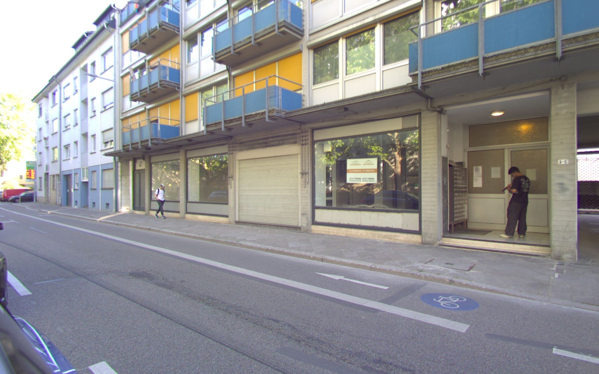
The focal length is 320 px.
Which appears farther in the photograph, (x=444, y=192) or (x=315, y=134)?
(x=315, y=134)

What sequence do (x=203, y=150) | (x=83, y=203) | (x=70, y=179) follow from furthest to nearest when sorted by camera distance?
1. (x=70, y=179)
2. (x=83, y=203)
3. (x=203, y=150)

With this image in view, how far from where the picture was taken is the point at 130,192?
21.4 metres

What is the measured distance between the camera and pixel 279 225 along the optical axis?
37.4 feet

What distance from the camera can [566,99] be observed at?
6207 millimetres

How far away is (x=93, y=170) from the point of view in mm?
24717

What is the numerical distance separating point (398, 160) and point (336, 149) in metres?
5.72

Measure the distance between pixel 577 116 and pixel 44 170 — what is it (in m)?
45.9

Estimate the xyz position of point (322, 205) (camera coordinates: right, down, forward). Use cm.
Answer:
(76, 62, 1076)

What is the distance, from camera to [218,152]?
13.9 meters

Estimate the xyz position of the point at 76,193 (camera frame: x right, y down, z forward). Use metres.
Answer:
(-19.62, 0.54, 27.74)

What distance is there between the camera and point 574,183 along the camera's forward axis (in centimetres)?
615

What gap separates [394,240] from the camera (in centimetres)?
857

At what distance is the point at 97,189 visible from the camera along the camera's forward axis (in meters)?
23.9

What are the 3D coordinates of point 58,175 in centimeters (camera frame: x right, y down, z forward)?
(-2432, -116, 3185)

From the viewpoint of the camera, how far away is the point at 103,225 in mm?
15369

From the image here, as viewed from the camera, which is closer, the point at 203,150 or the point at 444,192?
the point at 444,192

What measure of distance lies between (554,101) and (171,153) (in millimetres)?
15614

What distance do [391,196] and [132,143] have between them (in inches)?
520

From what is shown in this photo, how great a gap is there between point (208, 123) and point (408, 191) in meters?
10.4

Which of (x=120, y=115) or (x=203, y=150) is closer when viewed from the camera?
(x=203, y=150)

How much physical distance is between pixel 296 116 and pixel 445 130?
414 centimetres

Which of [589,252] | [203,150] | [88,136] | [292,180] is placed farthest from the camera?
[88,136]
